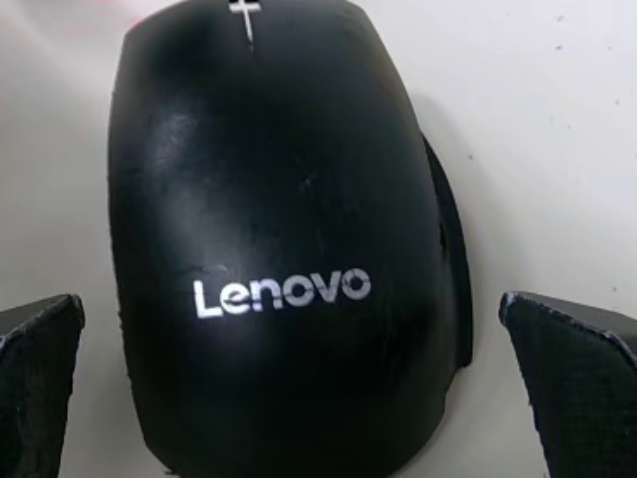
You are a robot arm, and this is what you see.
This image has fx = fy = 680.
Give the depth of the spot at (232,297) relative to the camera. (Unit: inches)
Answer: 3.9
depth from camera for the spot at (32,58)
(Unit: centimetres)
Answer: 18.0
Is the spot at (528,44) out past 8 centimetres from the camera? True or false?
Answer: True
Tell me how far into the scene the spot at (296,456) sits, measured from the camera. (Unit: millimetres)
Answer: 99
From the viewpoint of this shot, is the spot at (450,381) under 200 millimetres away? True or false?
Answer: True
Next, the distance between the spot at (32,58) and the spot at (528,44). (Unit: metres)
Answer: 0.137
